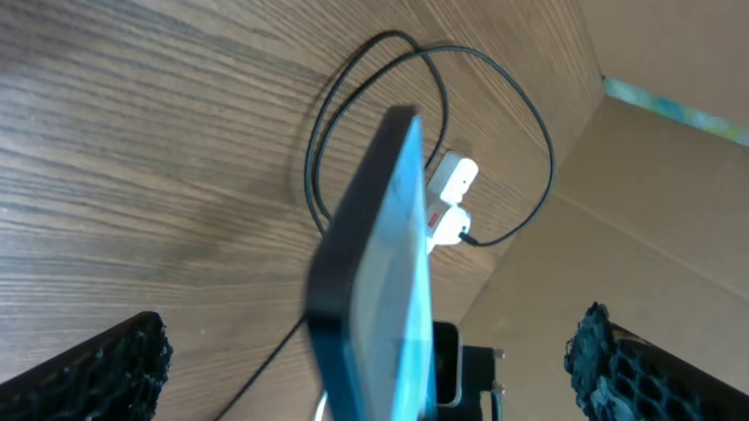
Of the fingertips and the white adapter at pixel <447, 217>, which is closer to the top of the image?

the white adapter at pixel <447, 217>

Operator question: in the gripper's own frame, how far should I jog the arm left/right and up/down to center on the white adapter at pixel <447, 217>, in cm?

right by 8.2; down by 18.2

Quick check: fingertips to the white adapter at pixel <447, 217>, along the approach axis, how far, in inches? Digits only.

14.3

